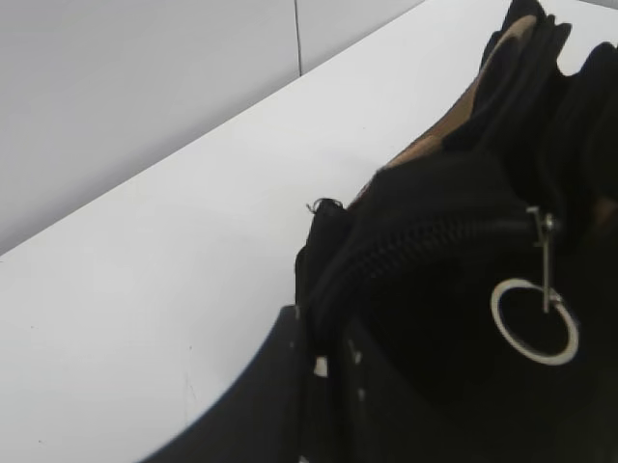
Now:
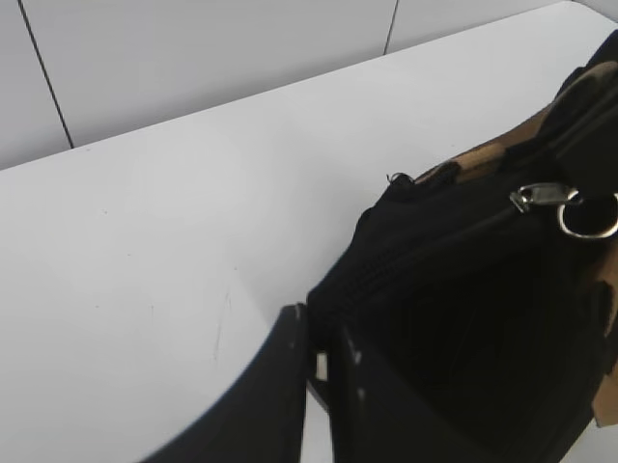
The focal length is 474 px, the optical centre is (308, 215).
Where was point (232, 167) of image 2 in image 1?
[168, 234]
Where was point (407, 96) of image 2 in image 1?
[335, 110]
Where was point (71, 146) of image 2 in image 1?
out of view
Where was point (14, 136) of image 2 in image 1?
out of view
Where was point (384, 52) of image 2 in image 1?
[301, 73]
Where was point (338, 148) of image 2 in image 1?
[277, 181]
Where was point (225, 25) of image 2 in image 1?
[121, 89]
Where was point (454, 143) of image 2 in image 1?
[395, 143]
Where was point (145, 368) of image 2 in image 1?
out of view
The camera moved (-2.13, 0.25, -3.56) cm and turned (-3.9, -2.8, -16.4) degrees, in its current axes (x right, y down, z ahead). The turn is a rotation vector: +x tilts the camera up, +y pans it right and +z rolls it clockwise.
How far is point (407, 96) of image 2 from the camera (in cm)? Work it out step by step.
In image 1: (335, 110)
Lens distortion: small
Without the rotation = (335, 110) rotated by (3.9, 2.8, 16.4) degrees = (393, 91)
Parallax in x = 393 - 407 = -14 px
Pixels from centre = 393 - 308 = 85 px
Depth = (focal length * move right - pixels from centre * move ahead) / parallax = (474 * (-2.13) - 85 * (-3.56)) / (-14) = (-1009.62 - (-302.6)) / (-14) = -707.02 / (-14) = 50.5 cm
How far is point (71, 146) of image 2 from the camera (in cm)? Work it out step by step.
In image 1: out of view, so can't triangulate
Depth: about 42.3 cm
